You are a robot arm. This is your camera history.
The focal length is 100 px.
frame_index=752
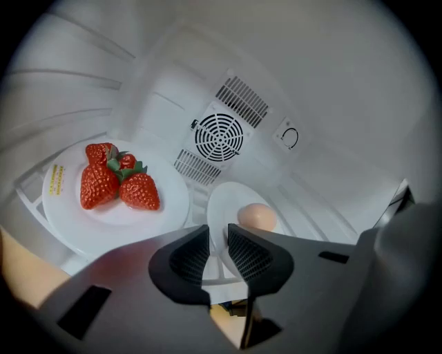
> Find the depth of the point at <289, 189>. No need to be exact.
Close to 20 centimeters.
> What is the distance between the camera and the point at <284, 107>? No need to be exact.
That's 15 centimeters.
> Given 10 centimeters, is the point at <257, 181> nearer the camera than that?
no
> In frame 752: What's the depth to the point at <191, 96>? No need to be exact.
The camera is 13 centimeters from the point at <191, 96>.
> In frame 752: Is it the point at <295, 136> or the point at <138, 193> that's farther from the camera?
The point at <295, 136> is the farther one.
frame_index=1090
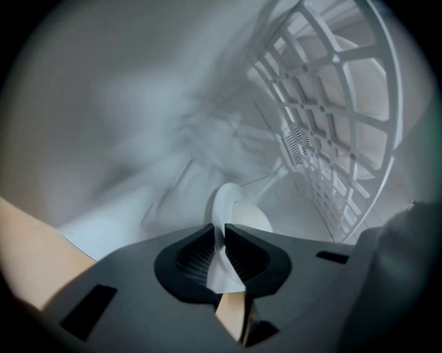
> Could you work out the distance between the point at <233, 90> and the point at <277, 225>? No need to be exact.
~34 centimeters
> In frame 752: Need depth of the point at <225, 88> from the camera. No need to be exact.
Estimated at 13 centimeters.
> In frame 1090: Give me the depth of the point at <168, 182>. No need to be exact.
I'd estimate 11 centimeters.
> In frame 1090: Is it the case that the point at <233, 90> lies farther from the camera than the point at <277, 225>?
no
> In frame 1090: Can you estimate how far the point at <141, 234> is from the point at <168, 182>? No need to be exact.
My estimate is 6 centimeters.
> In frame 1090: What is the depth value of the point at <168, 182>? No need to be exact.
11 centimeters or so.
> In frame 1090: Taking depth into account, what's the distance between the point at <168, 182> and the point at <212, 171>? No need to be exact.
Best guess: 10 centimeters.
